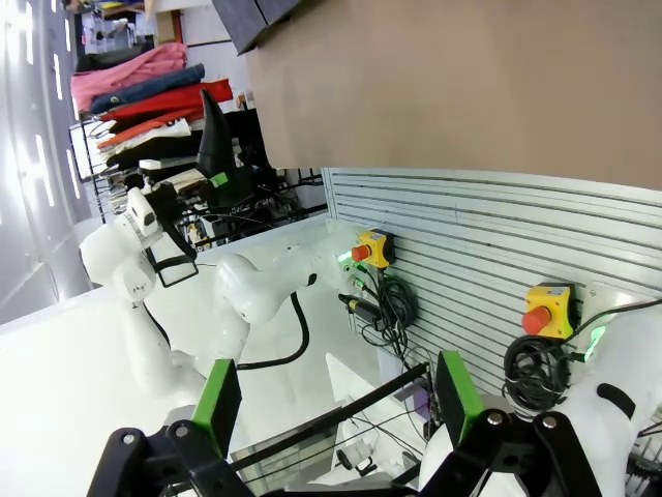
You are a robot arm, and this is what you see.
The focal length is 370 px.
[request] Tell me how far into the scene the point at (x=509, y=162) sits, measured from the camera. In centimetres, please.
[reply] ~43.2 centimetres
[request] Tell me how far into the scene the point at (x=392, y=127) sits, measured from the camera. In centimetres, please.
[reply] ~60.0 centimetres
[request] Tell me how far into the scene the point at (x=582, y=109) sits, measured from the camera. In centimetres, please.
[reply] ~32.0 centimetres
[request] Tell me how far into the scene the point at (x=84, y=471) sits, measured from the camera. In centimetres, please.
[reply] ~103.0 centimetres
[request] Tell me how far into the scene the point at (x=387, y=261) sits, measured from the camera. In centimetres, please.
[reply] ~94.0 centimetres
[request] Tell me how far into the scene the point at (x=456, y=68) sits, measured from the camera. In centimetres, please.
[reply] ~44.5 centimetres
